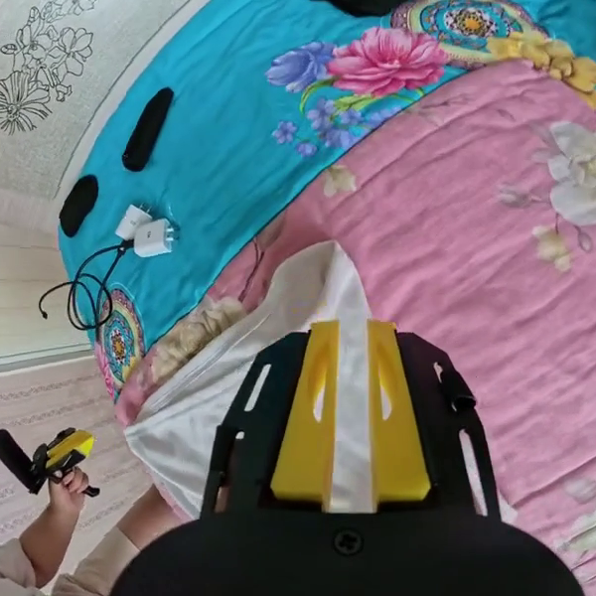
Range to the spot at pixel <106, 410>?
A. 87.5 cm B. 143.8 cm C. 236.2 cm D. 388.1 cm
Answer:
B.
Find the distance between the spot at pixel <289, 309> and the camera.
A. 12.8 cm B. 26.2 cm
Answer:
B.
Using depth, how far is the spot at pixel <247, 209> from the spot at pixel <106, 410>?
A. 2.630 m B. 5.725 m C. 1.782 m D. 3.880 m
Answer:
C.
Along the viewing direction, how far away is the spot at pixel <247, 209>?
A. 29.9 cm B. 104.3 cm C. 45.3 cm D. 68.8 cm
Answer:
A.
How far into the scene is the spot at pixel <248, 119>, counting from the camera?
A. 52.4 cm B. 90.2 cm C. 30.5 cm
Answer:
C.
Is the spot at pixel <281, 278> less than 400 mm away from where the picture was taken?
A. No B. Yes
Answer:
B.
